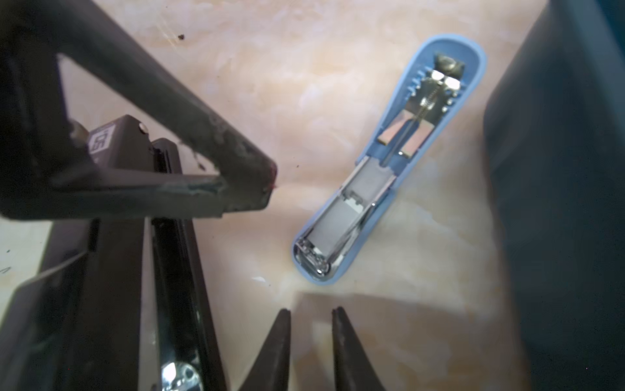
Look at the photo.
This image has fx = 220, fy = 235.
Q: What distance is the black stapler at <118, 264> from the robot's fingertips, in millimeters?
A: 75
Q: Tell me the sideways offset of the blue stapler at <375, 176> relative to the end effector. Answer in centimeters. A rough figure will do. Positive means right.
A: 3
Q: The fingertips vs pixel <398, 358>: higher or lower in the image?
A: higher
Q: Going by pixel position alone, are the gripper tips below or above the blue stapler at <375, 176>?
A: below
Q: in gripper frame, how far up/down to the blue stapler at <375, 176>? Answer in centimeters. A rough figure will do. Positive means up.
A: 5
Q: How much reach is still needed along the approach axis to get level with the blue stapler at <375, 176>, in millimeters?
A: 34
